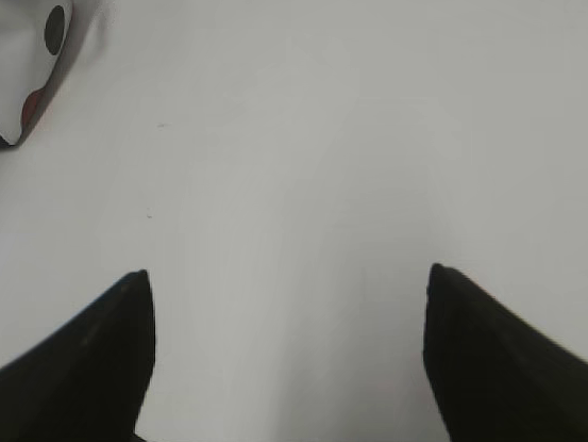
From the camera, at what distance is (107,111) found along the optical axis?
0.474m

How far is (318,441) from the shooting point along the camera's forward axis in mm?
315

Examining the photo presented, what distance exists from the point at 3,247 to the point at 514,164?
399 mm

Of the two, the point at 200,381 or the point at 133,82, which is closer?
the point at 200,381

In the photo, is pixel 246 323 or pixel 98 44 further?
pixel 98 44

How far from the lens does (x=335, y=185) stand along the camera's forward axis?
1.349 feet

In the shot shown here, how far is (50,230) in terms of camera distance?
0.408 m

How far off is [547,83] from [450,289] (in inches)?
16.38

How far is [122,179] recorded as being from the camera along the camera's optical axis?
0.430 meters

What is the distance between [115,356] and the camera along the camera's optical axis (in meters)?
0.097

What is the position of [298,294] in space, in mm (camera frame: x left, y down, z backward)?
(-3, 51, -364)

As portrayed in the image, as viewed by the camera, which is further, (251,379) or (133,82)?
(133,82)

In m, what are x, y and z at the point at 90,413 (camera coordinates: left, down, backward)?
(0.033, 0.031, -0.087)

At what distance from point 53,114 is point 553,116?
0.437 meters

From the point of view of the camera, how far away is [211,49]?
511 mm

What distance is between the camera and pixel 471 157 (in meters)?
0.416

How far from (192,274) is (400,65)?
0.269m

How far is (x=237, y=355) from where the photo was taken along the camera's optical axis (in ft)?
1.132

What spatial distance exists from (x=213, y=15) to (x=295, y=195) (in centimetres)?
24.8

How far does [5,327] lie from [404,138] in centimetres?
33.0

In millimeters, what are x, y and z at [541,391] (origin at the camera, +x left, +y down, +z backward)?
(-34, 23, -74)
